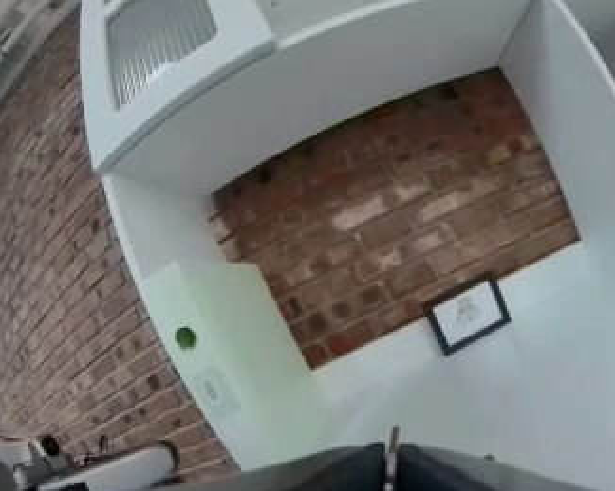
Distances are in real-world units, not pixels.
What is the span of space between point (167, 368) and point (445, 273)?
0.74m

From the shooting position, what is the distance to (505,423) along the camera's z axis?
0.21 meters

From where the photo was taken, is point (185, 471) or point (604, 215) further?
point (185, 471)

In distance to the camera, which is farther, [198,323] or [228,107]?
[228,107]

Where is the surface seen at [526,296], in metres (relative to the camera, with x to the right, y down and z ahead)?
(0.423, 0.088, 0.445)

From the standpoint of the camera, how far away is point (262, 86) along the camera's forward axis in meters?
0.41

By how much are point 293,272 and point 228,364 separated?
0.34m

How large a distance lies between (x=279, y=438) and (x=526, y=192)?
0.69 metres

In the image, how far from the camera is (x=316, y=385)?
52.3cm

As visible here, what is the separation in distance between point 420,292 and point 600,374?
0.41 metres

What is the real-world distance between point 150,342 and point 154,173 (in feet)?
1.58

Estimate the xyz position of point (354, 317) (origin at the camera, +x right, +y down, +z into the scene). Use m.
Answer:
(0.098, 0.157, 0.611)

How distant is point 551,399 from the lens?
0.20 meters

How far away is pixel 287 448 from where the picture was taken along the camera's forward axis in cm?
32.0

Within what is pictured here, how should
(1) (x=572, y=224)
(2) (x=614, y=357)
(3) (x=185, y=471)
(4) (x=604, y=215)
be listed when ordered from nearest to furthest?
1. (2) (x=614, y=357)
2. (4) (x=604, y=215)
3. (1) (x=572, y=224)
4. (3) (x=185, y=471)

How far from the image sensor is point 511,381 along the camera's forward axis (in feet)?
0.90

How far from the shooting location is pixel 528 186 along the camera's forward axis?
20.86 inches

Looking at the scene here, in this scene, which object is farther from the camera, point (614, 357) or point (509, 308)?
point (509, 308)

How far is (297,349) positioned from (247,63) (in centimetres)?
47.3

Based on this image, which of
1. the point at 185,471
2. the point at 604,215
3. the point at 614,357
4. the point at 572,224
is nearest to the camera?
the point at 614,357

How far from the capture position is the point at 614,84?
0.24 m

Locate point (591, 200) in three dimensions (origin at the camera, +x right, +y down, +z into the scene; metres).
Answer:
(0.494, -0.112, 0.361)

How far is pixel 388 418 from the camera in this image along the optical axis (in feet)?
1.19
